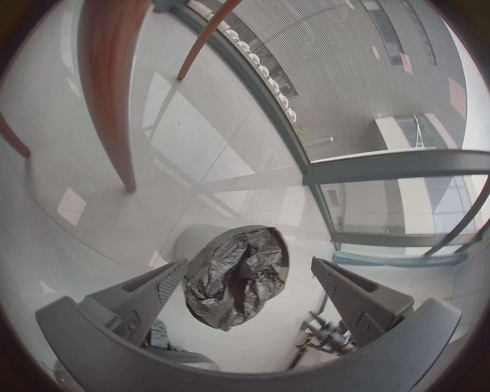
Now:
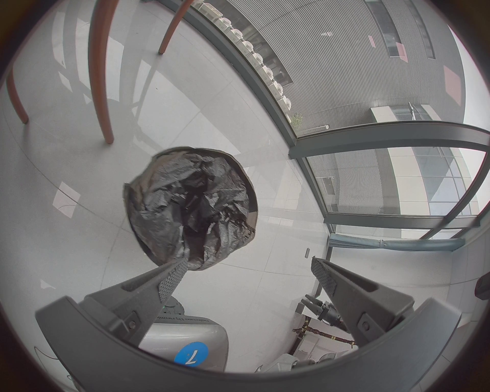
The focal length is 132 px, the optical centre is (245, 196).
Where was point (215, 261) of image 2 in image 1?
[254, 315]
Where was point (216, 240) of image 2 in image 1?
[254, 297]
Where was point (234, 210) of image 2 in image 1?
[270, 269]
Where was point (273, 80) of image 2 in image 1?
[279, 90]
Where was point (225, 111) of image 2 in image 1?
[233, 132]
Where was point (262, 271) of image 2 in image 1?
hidden
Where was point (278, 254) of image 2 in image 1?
hidden
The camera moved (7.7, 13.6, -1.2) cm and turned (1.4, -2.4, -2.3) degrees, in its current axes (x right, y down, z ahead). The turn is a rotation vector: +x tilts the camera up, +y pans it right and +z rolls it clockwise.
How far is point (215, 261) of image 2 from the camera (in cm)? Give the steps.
Match in image 1: (254, 315)
Lens distortion: too large to triangulate
Estimated depth: about 22.7 cm
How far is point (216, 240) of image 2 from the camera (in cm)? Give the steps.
Match in image 1: (254, 297)
Lens distortion: too large to triangulate
Estimated depth: about 24.3 cm
